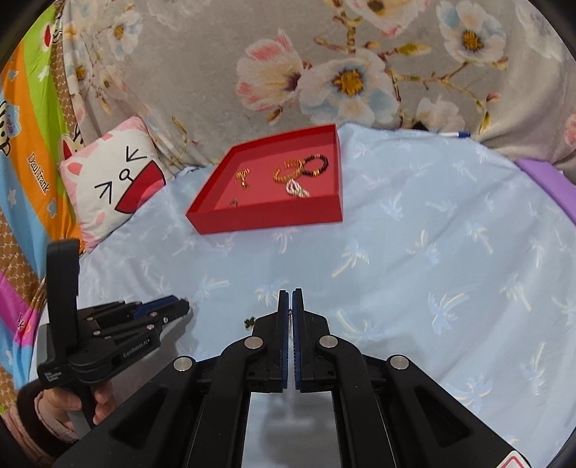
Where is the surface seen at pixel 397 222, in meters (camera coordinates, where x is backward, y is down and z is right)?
(-0.268, -0.015, 0.140)

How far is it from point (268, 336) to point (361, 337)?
4.76 inches

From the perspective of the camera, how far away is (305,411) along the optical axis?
132 millimetres

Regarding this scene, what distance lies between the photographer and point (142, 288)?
297mm

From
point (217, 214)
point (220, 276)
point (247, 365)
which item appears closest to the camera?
point (247, 365)

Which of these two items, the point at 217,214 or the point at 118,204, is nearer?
the point at 217,214

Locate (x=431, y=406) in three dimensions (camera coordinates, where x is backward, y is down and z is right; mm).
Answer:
(-44, 53, 44)

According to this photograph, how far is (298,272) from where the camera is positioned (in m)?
0.25

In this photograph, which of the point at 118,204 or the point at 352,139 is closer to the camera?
the point at 352,139

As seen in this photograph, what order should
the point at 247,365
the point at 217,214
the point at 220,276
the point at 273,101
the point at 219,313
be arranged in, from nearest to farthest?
the point at 247,365, the point at 219,313, the point at 220,276, the point at 217,214, the point at 273,101

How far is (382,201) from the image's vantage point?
301 mm

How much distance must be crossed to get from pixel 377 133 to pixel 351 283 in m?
0.38

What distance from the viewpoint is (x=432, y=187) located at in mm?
293

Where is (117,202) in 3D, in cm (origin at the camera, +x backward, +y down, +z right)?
(-51.2, -9.6, -49.0)

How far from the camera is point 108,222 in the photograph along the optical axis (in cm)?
50.6

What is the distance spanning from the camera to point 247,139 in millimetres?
576

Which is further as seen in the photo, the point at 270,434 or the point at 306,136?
the point at 306,136

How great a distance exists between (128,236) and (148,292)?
0.27m

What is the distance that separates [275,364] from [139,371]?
9.04 inches

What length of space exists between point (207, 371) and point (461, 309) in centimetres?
20.9

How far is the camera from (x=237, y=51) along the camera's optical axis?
37.4cm

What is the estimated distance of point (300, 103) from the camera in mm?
466

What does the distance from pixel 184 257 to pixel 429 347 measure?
1.119 ft
